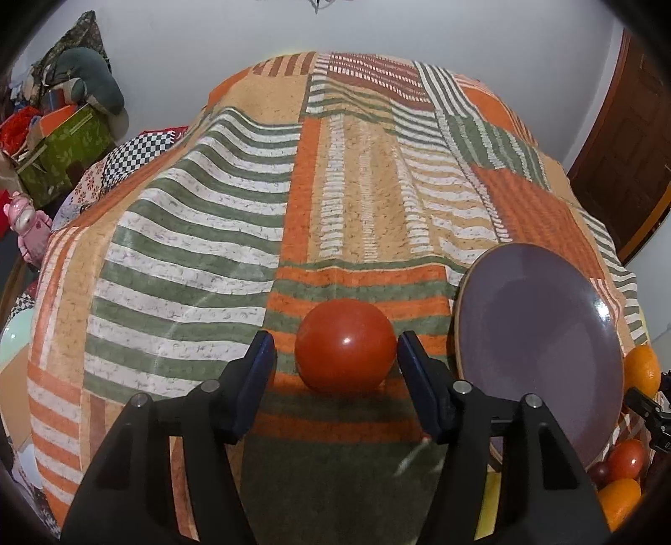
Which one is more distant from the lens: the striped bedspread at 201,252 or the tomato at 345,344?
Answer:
the striped bedspread
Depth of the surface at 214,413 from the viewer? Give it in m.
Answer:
about 0.061 metres
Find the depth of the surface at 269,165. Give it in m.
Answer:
about 0.218 metres
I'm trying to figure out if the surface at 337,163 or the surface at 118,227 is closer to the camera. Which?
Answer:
the surface at 118,227
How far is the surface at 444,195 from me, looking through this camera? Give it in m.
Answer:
about 0.222 metres
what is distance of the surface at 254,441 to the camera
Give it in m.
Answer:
about 0.095 metres
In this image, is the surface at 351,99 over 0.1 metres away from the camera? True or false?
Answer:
true
